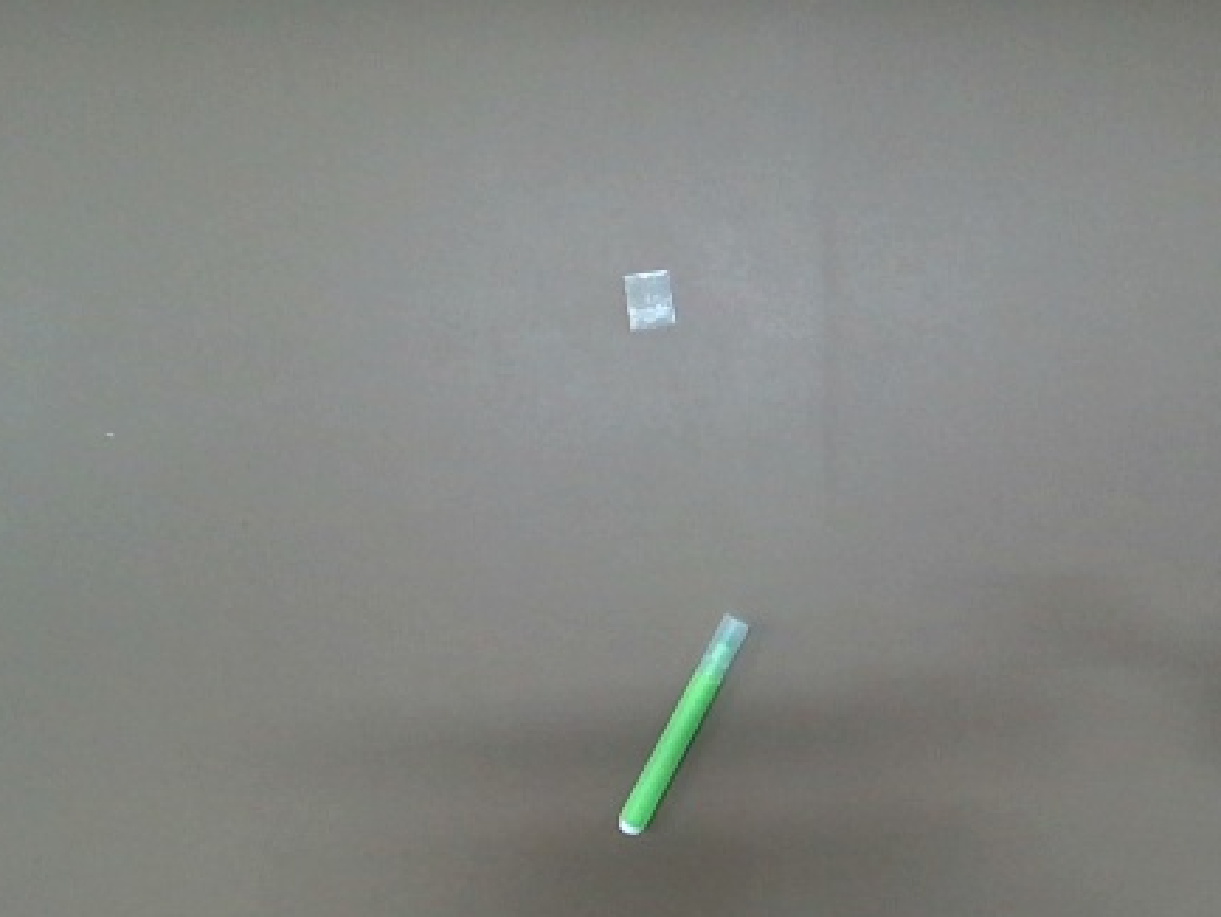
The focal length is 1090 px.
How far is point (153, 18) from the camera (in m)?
0.562
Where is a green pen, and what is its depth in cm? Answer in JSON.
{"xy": [665, 758], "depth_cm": 58.4}
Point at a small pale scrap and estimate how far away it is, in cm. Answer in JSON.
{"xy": [648, 288], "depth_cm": 57.1}
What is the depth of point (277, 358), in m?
0.578
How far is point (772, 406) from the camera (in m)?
0.576
